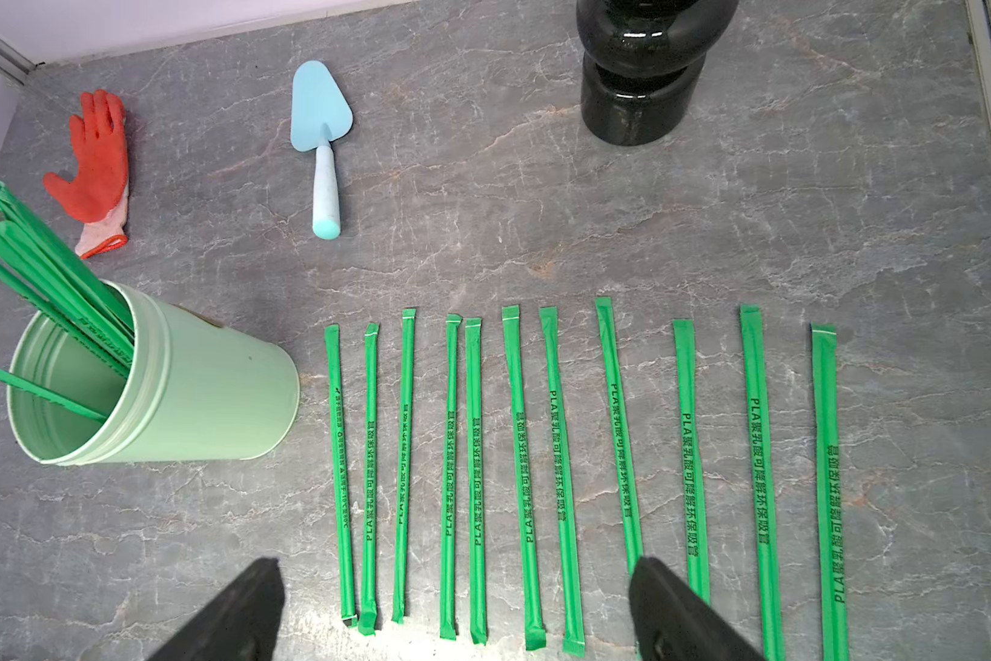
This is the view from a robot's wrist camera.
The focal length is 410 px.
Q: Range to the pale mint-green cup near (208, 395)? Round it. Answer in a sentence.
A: From the look of it, the pale mint-green cup near (208, 395) is 0.29 metres from the camera.
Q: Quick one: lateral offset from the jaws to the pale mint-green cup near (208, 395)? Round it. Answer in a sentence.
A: To be in line with the pale mint-green cup near (208, 395), the fingertips should slide 0.18 metres left.
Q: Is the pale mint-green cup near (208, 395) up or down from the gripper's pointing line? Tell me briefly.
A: Go down.
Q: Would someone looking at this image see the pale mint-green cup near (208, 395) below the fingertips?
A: No.
